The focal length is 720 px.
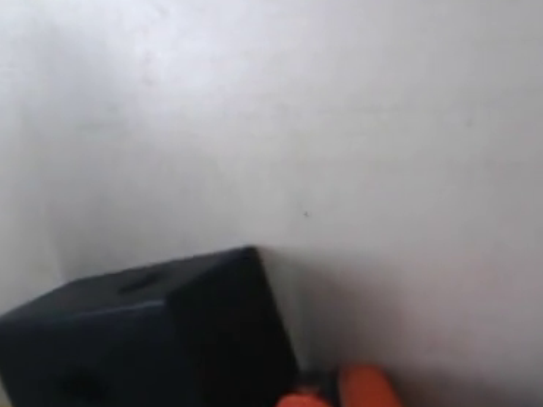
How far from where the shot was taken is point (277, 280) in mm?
120

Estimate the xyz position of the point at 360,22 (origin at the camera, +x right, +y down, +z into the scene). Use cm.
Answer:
(1.2, -2.5, 9.8)

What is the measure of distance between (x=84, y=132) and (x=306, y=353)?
5.8 cm

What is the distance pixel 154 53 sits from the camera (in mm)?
122

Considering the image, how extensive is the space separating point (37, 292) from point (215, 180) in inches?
2.43

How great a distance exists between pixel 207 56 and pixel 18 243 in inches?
2.77

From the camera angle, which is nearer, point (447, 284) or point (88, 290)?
point (447, 284)

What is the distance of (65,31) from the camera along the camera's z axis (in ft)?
0.434

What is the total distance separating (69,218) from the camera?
0.148 meters

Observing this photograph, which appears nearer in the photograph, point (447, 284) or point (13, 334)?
point (447, 284)

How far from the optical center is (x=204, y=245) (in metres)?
0.128

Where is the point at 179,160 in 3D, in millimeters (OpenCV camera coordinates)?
(-16, -7, 125)

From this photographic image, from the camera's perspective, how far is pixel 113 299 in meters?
0.114

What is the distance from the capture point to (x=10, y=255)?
0.535ft

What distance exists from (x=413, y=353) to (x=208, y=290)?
33 mm

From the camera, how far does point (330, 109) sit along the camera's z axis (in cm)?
10.5

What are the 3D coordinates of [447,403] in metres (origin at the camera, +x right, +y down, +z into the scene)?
(0.027, 0.031, 0.107)

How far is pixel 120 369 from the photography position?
0.111m

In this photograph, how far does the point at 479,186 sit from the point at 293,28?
3.5cm

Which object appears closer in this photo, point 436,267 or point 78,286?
point 436,267
